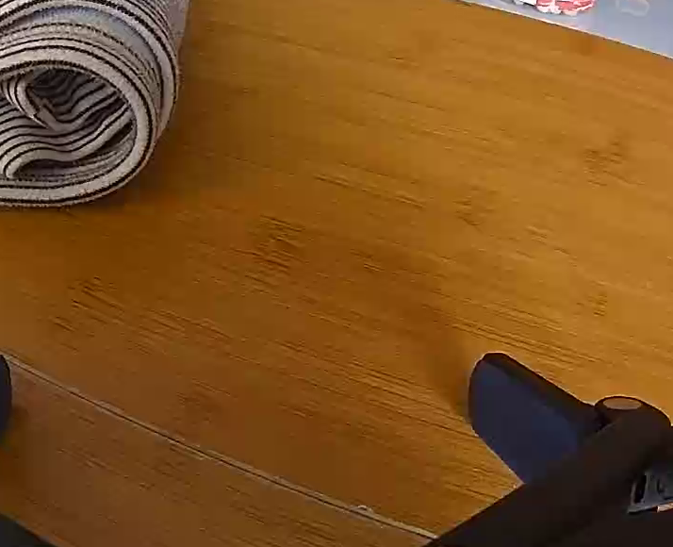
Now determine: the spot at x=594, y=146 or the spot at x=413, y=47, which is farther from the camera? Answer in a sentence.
It would be the spot at x=413, y=47.
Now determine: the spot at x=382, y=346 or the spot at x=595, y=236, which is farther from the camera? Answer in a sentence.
It would be the spot at x=595, y=236.
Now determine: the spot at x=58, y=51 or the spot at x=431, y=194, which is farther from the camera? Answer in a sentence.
It would be the spot at x=431, y=194.
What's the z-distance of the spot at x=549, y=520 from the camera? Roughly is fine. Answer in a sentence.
I'd say 0.07 m.
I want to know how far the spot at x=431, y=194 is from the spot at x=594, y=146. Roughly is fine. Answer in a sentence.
I get 0.08 m.
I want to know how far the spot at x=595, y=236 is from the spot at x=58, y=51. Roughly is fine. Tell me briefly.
About 0.17 m apart.
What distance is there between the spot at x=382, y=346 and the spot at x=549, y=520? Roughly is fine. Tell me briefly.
Close to 0.11 m.
